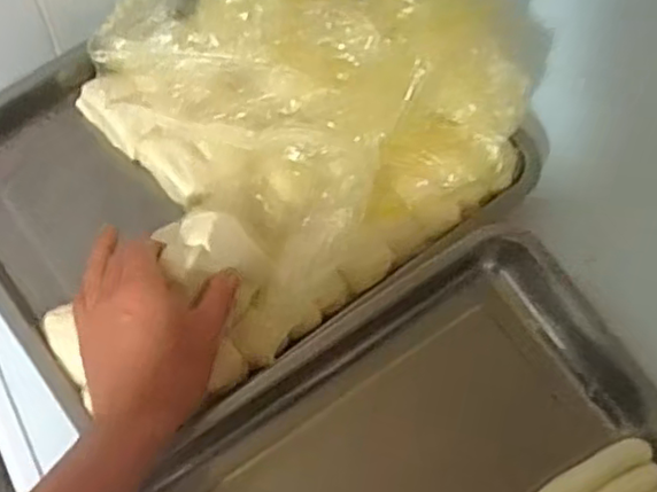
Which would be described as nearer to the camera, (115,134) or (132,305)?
(132,305)

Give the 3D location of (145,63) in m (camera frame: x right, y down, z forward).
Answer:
(-0.151, -0.149, 0.597)

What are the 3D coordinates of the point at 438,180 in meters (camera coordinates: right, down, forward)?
(0.081, -0.050, 0.600)

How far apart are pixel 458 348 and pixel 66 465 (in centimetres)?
33.8

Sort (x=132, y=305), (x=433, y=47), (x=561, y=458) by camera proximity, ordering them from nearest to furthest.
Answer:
1. (x=132, y=305)
2. (x=433, y=47)
3. (x=561, y=458)

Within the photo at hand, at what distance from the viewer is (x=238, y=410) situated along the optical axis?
55.6 centimetres

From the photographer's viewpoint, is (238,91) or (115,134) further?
(115,134)

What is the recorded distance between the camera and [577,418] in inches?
23.91

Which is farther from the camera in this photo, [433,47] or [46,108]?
[46,108]

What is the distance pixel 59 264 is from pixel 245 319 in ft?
0.564

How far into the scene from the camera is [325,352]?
0.586m

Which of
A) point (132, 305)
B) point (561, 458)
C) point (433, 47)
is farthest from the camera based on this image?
point (561, 458)

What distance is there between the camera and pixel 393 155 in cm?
58.3

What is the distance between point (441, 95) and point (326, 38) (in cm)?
9.7

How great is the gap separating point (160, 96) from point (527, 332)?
35.1 cm

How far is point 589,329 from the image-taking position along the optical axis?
24.32 inches

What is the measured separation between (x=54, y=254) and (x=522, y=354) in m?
0.391

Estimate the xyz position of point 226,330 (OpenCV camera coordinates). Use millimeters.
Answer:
(-78, 65, 556)

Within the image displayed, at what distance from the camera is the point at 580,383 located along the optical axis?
2.022 ft

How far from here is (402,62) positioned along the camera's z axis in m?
0.552

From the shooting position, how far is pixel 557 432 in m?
0.609

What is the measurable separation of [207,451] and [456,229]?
26.1 cm

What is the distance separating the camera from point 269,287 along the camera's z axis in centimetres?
55.6
